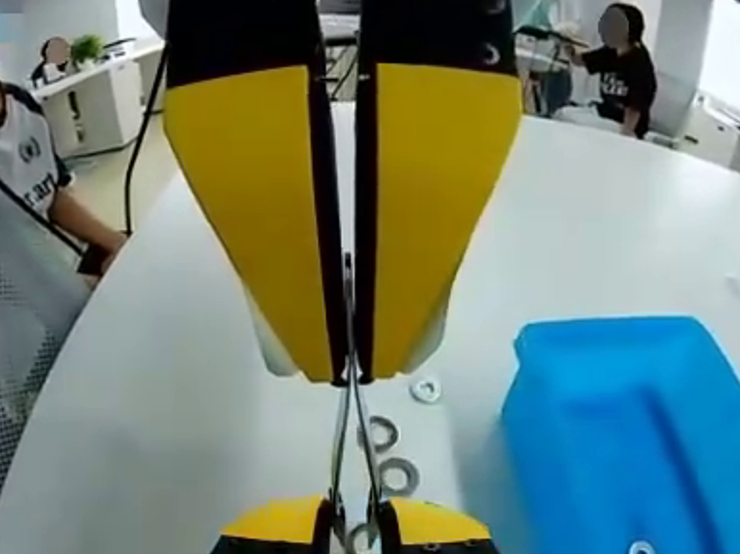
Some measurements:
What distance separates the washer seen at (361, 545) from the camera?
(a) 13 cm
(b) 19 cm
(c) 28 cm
(a)

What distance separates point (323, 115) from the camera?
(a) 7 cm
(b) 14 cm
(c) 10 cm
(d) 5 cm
(d)

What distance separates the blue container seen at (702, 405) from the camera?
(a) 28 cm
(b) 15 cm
(b)

